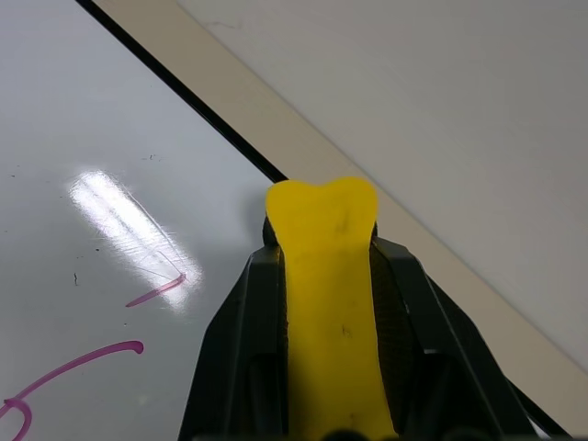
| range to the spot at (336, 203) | 0.104 metres |
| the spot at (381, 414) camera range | 0.076 metres |
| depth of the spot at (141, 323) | 0.103 metres |
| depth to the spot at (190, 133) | 0.126 metres |
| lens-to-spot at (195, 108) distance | 0.130 metres |
